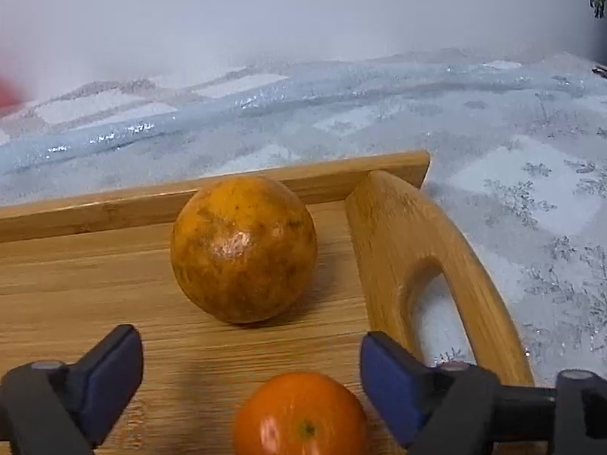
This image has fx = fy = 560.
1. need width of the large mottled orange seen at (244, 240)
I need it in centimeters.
around 5 cm
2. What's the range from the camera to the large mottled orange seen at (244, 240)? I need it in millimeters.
around 183 mm
